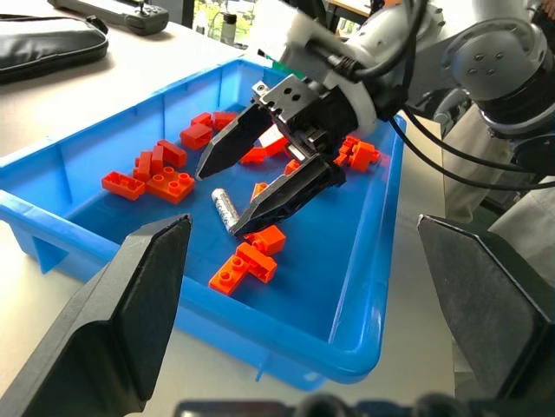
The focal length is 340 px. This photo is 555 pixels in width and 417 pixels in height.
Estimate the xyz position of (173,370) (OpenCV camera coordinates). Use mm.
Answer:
(-57, 87, 185)

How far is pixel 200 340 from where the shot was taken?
0.200 metres

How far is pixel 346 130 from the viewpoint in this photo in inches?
8.90

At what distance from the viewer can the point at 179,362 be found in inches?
7.44

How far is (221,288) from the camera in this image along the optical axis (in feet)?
0.711

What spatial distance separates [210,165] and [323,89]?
0.347ft

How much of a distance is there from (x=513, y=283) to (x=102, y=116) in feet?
0.888

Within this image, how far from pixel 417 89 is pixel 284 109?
0.105 metres

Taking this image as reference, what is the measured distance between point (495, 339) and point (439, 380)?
7.33 inches

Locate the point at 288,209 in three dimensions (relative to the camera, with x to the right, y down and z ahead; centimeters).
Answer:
(0.7, 0.0, 22.8)

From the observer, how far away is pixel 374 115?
0.222 m

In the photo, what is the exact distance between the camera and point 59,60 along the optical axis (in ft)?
1.451

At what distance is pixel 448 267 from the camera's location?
8.8 cm

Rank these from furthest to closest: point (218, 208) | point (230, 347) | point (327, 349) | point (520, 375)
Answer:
1. point (218, 208)
2. point (230, 347)
3. point (327, 349)
4. point (520, 375)

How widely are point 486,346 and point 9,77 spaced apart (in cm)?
51.6

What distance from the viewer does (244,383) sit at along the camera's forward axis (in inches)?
7.41

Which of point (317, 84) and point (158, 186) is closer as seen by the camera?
point (317, 84)

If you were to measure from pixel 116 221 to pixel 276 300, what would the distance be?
0.131 metres

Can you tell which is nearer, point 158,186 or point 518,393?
point 518,393

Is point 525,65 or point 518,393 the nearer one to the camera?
point 518,393

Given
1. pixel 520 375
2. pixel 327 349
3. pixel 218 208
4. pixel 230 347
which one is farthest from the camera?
pixel 218 208

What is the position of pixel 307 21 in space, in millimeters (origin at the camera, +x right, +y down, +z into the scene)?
(15, -96, 173)

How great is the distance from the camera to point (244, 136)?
26.9 centimetres
